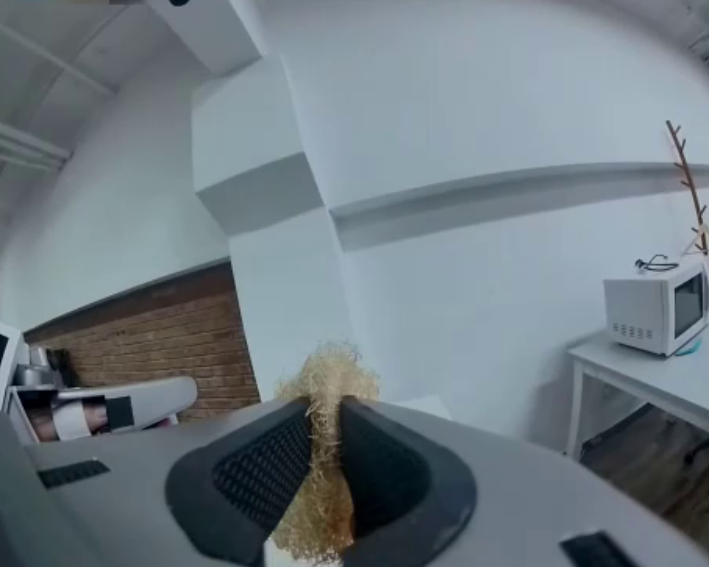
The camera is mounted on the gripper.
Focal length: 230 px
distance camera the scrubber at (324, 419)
about 9.8 cm
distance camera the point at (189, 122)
about 88.3 cm
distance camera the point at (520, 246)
about 89.3 cm
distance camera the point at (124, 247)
about 89.6 cm
